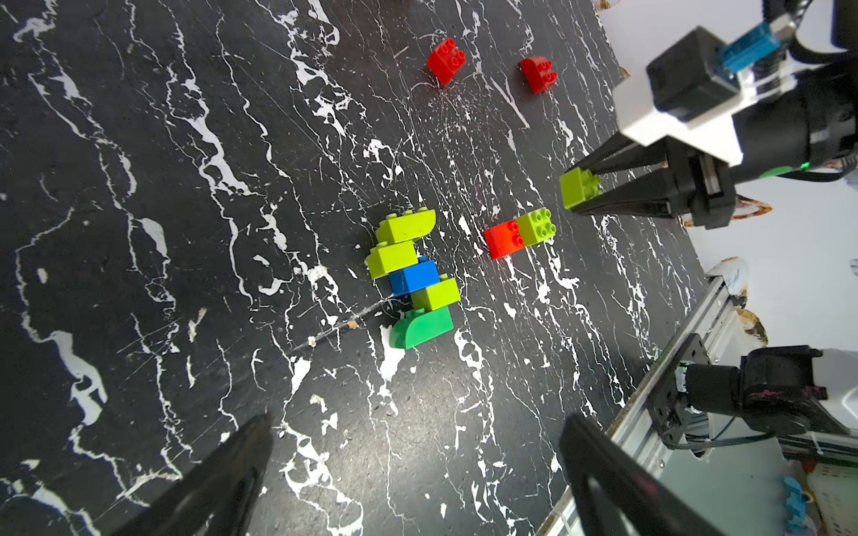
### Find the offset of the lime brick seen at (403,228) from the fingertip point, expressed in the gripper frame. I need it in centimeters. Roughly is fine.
1 cm left, then 0 cm up, then 17 cm forward

